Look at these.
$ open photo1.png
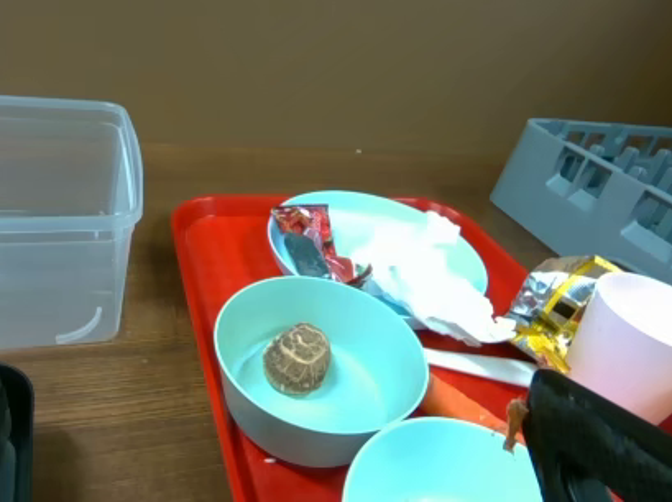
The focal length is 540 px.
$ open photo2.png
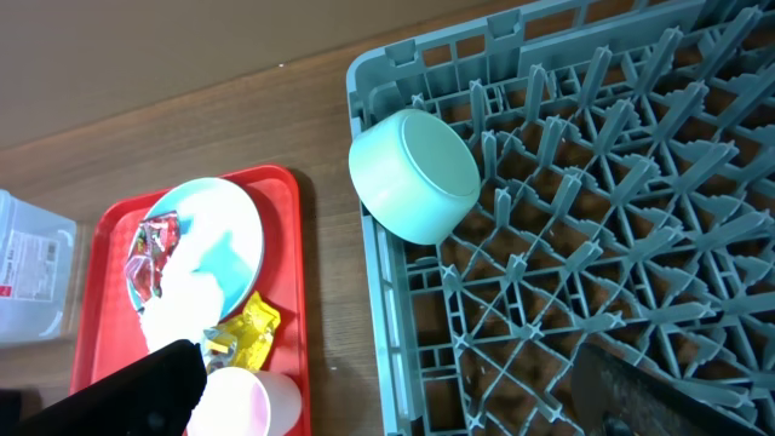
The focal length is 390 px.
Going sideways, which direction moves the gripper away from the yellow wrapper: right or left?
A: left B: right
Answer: B: right
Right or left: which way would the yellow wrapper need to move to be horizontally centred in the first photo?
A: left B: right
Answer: A: left
